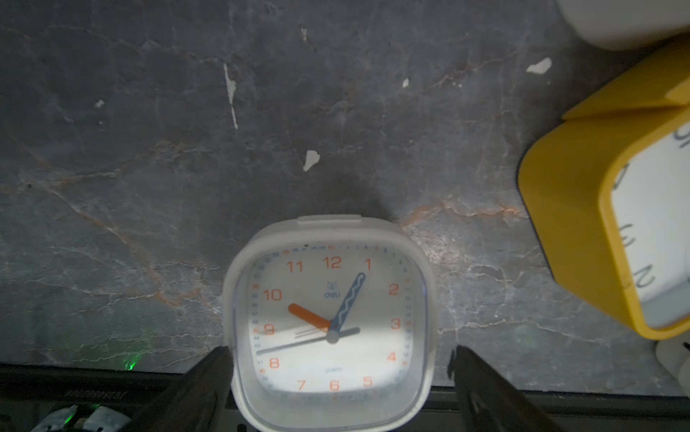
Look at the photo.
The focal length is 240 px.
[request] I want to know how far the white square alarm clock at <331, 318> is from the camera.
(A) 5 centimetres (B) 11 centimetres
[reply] B
